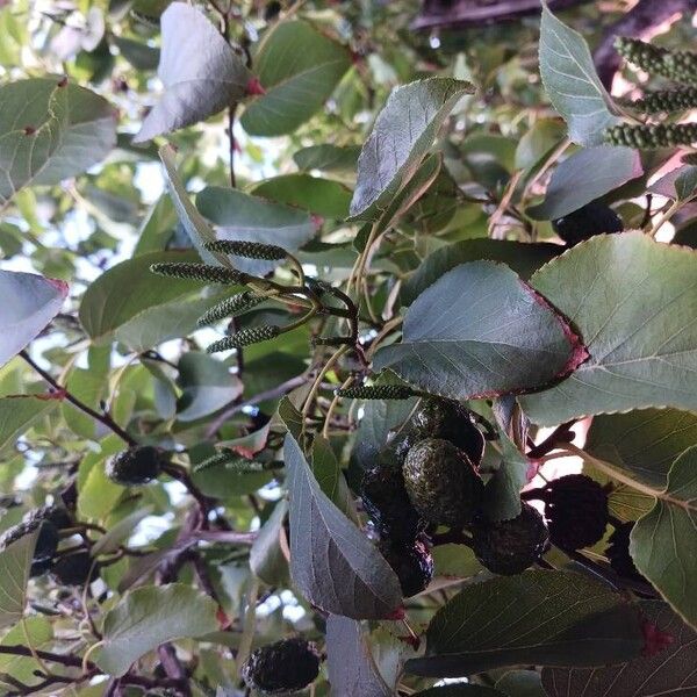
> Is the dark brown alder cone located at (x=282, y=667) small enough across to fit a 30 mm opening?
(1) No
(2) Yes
2
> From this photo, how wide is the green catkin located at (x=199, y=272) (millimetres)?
4 mm
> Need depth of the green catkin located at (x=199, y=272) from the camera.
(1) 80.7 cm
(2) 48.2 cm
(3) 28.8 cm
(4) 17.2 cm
3
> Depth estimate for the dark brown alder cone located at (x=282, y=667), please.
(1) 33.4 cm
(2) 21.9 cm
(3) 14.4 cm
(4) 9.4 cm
1
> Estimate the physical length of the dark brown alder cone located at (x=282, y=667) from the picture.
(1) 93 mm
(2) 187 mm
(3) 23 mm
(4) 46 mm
3
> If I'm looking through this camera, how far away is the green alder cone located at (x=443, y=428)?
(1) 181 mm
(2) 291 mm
2
